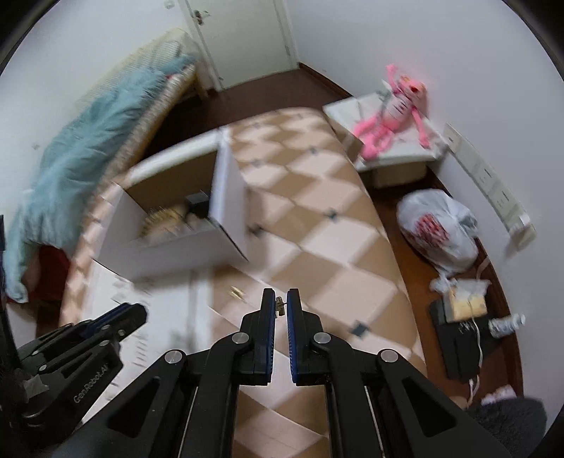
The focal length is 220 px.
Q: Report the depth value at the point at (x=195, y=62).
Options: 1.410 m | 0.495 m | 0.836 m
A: 1.410 m
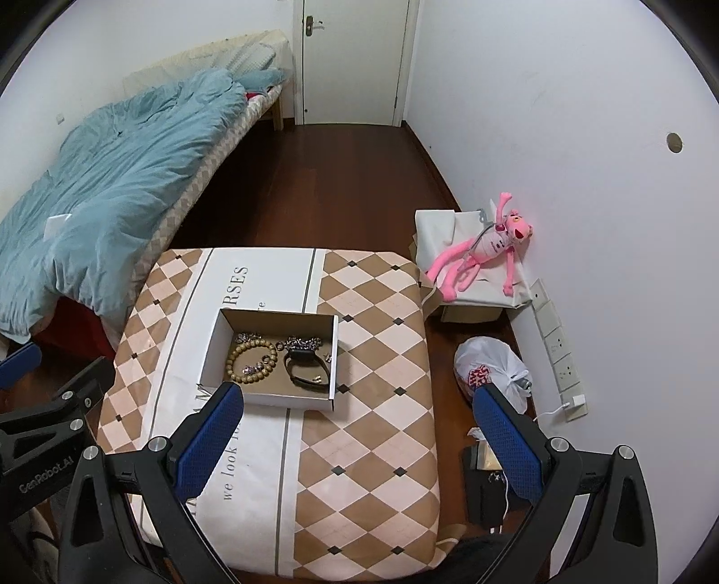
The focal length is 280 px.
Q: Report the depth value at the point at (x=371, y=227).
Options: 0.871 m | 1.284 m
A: 1.284 m
